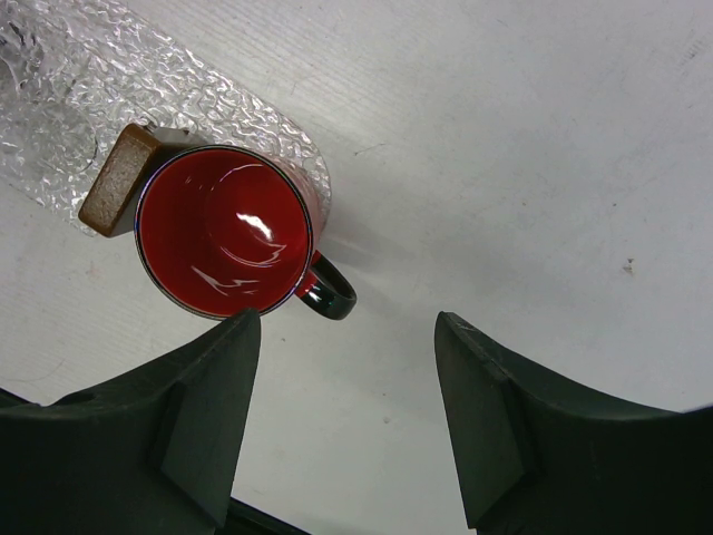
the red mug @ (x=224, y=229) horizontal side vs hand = Left.
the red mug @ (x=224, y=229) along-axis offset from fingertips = 12.5 cm.
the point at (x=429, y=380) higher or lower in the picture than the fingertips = Lower.
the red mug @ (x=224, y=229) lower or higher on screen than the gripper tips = Higher.
